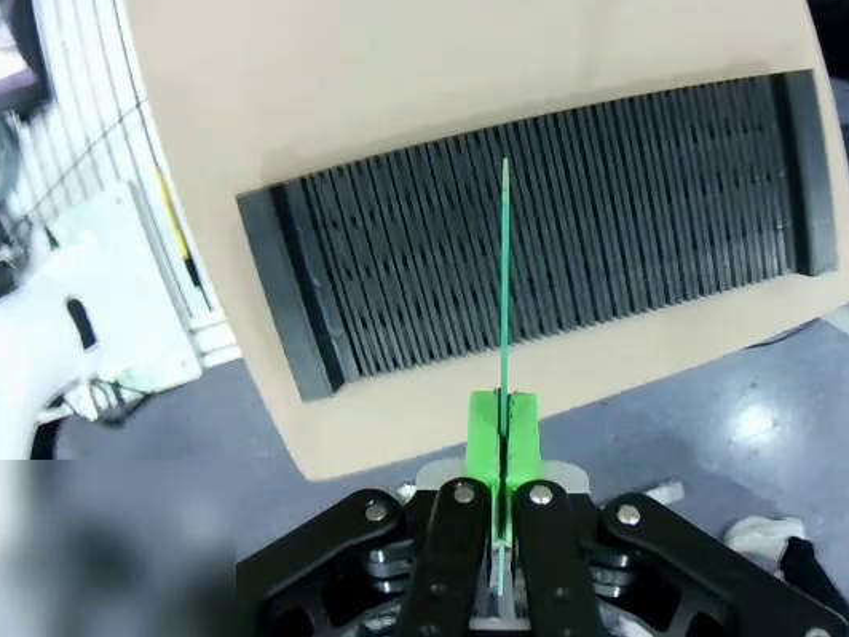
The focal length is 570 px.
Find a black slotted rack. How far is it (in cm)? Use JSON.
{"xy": [541, 248], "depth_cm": 45.7}
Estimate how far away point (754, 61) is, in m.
0.448
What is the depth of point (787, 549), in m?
1.574
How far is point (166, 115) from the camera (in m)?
0.435
